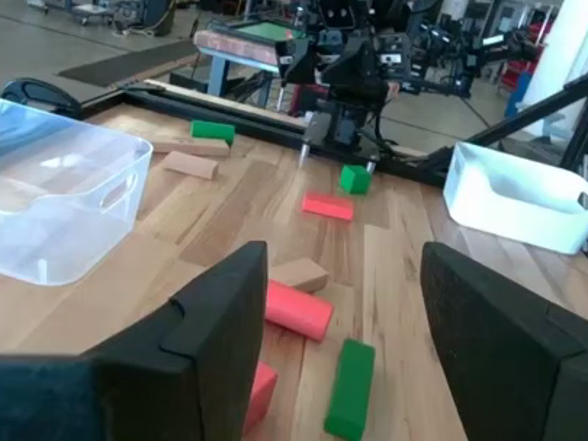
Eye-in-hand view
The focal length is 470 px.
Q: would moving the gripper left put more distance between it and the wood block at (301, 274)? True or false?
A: false
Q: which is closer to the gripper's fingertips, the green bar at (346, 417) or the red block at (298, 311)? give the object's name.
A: green bar
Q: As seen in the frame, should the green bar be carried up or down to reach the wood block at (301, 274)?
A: up
